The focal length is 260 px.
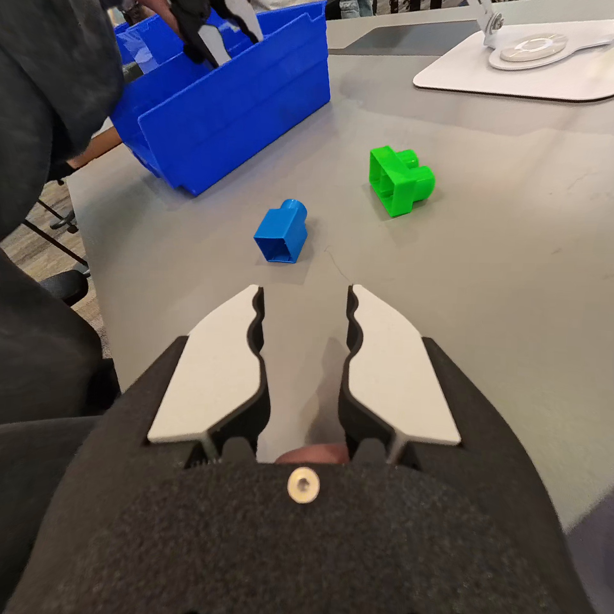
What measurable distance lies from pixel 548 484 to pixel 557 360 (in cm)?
6.4

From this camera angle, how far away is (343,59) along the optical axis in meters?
0.489

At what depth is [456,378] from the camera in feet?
0.251

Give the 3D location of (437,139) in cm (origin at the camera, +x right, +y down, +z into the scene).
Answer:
(14.1, -18.1, 27.8)

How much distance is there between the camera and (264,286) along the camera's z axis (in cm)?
23.3

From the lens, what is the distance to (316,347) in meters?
0.186

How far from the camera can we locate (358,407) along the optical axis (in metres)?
0.069

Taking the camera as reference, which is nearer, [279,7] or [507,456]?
[507,456]

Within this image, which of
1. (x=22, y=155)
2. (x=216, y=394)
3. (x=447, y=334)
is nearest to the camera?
(x=216, y=394)

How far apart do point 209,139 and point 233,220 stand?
0.388 feet

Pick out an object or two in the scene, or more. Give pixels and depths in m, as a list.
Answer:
- single-stud blue block (282, 232): 0.216 m
- two-stud green block (398, 181): 0.209 m
- blue bin (232, 109): 0.323 m
- grey table (465, 299): 0.175 m

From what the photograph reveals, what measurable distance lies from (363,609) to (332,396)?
130mm

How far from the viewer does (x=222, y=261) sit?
10.59 inches

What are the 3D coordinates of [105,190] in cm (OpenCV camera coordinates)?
(-36.7, -21.2, 46.9)

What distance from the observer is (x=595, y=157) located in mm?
207

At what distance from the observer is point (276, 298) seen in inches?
8.72

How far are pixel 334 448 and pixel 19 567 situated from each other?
199 millimetres
